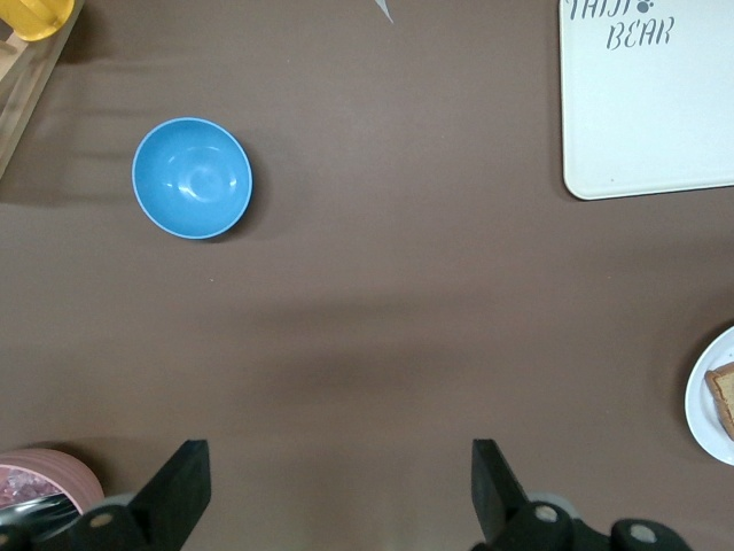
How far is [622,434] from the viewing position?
62.8 cm

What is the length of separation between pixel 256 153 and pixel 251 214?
7.5 cm

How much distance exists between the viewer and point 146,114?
540mm

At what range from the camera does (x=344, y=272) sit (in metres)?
0.579

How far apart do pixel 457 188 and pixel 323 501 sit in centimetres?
47.1

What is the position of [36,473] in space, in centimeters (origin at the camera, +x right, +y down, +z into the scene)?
(-39.8, 23.0, 52.5)

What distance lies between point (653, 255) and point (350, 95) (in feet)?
1.466

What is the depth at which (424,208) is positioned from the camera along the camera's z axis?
1.863 ft

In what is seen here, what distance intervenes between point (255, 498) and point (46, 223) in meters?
0.461

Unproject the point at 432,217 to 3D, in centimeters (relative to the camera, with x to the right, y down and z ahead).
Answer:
(8.0, -8.1, 57.0)

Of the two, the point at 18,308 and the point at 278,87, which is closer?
the point at 278,87

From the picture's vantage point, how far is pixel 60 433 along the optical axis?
23.81 inches

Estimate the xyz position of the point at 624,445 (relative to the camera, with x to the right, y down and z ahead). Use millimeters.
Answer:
(364, 237, 632)

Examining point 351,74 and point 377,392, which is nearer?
point 351,74

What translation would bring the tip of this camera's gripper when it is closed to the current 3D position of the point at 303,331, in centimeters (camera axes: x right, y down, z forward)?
(-7.9, 0.5, 42.6)

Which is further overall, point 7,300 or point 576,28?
point 7,300

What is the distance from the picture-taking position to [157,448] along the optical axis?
612 millimetres

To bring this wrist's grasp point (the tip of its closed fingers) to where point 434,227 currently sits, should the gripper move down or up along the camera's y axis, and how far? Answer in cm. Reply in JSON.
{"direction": "up", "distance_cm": 13.0}

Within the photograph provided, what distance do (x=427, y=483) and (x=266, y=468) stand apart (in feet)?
0.750

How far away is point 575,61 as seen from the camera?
544 millimetres

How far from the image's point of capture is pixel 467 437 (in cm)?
62.2

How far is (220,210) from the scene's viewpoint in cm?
54.6

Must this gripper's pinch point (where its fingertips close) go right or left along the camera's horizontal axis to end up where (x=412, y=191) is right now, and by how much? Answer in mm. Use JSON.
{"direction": "right", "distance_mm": 63}

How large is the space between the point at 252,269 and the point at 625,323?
0.505 m

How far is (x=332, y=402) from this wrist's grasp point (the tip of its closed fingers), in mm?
457
